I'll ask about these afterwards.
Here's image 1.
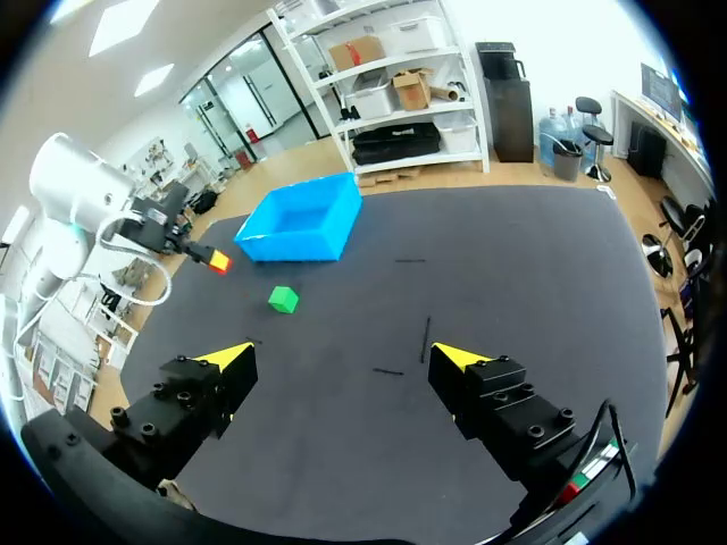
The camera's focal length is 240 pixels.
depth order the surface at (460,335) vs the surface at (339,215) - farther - The surface at (339,215)
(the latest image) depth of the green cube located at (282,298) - 35.6 centimeters
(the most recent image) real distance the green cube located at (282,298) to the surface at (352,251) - 13.9 centimeters
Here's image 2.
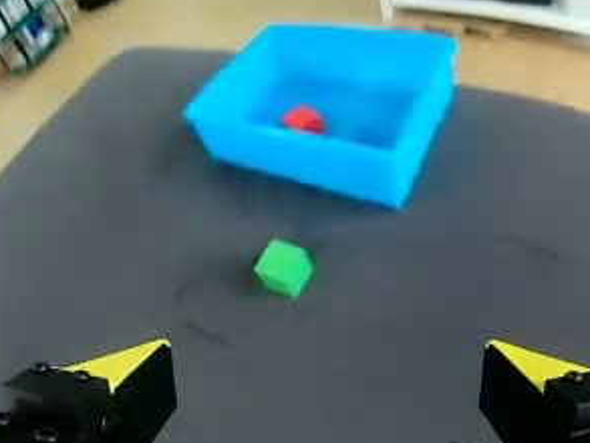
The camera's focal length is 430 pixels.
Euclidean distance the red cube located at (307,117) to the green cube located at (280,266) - 15.9 centimeters
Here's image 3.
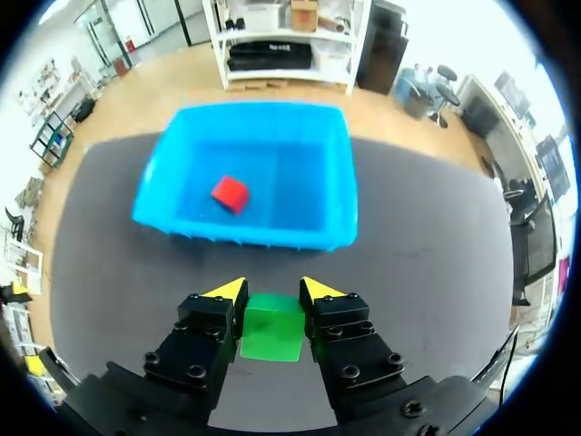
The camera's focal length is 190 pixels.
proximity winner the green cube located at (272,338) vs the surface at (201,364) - The surface at (201,364)
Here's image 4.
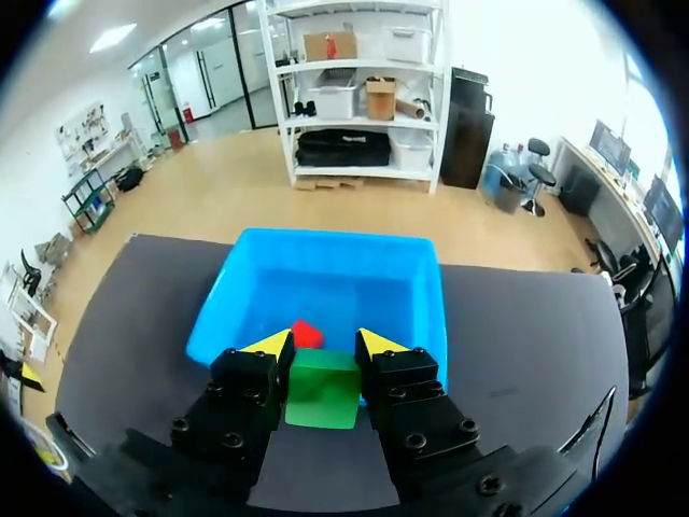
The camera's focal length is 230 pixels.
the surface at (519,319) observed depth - 22.4 centimeters
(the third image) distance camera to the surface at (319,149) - 26.8 centimeters
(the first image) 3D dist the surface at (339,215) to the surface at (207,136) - 478.3 centimeters
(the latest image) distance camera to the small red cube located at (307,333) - 21.7 centimeters
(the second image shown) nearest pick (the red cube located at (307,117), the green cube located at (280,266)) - The green cube
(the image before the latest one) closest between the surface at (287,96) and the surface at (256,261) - The surface at (256,261)
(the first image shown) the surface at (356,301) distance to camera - 33.6 centimeters
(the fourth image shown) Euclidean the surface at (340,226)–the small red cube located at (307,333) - 122.9 centimeters
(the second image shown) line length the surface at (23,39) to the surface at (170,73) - 357.2 centimeters
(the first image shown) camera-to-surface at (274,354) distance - 32.5 centimeters
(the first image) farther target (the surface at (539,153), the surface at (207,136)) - The surface at (207,136)
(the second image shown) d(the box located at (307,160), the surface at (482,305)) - 18.8 centimeters
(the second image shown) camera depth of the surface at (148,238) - 41.6 centimeters
